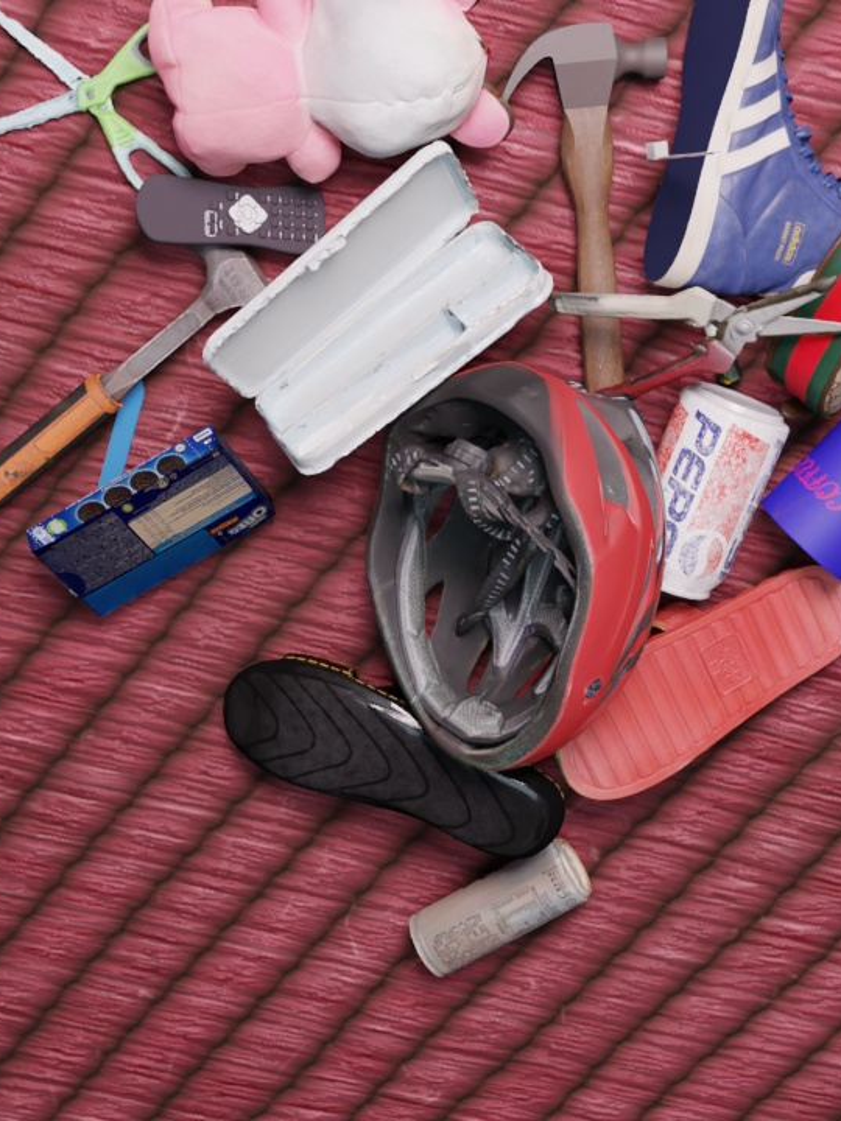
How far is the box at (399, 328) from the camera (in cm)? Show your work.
Opposite edges: (258, 413), (498, 225)
Physical size across the view ≈ 19.2 cm
Apparent size = sqrt((498 - 258)^2 + (413 - 225)^2) = 305 px
Focal length ≈ 1430 px
Depth = focal length * physical size / apparent size = 1430 * 19.2 / 305 = 90.0 cm
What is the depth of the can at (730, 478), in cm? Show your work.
Opposite edges: (746, 394), (662, 592)
Physical size across the view ≈ 14.8 cm
Apparent size = sqrt((746 - 662)^2 + (592 - 394)^2) = 215 px
Depth = focal length * physical size / apparent size = 1430 * 14.8 / 215 = 98.4 cm
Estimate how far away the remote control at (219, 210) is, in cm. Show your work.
Opposite edges: (134, 206), (325, 223)
Physical size across the view ≈ 12.5 cm
Apparent size = sqrt((325 - 134)^2 + (223 - 206)^2) = 192 px
Depth = focal length * physical size / apparent size = 1430 * 12.5 / 192 = 93.1 cm
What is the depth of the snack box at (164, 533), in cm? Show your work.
Opposite edges: (57, 577), (247, 468)
Physical size across the view ≈ 15.2 cm
Apparent size = sqrt((247 - 57)^2 + (577 - 468)^2) = 219 px
Depth = focal length * physical size / apparent size = 1430 * 15.2 / 219 = 99.3 cm
